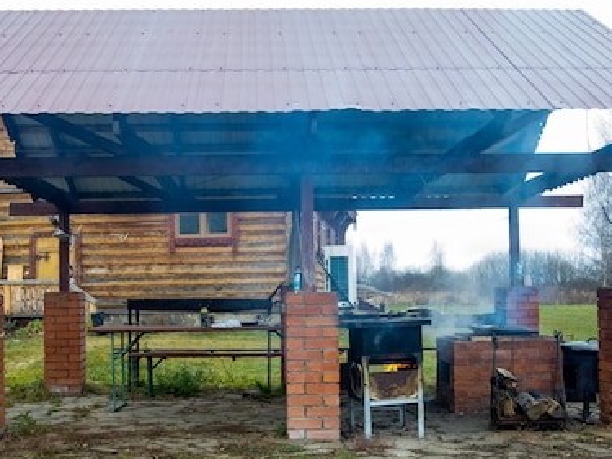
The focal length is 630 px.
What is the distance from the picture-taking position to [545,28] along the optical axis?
288 inches

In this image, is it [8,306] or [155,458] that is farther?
[8,306]

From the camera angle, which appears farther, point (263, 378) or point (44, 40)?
point (263, 378)

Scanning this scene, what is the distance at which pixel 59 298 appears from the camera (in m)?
8.26

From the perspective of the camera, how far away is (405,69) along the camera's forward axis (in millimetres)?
6099

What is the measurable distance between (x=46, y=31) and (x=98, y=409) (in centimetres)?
434

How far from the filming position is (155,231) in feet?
54.5

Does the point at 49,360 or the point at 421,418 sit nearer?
the point at 421,418

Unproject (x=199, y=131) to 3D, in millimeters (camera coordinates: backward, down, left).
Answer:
(-6994, -1070, 1167)

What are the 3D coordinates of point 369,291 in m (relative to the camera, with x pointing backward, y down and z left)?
(-31.77, 3.18, -3.24)

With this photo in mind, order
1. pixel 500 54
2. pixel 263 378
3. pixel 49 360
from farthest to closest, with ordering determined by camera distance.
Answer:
pixel 263 378 → pixel 49 360 → pixel 500 54

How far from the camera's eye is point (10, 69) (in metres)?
6.02

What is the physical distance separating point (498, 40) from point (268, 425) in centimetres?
481

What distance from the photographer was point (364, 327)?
20.2ft

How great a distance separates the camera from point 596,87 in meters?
5.65

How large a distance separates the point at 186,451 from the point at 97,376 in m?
5.08

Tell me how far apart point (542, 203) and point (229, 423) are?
5220 mm

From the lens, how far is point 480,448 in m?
5.23

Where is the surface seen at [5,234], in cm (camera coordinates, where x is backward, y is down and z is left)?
(-1773, 15, 842)

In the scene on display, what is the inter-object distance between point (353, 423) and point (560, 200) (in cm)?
472

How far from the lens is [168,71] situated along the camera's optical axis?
19.8ft

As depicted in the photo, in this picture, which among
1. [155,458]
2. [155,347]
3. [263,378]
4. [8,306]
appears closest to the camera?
[155,458]

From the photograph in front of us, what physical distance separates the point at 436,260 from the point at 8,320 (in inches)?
2031
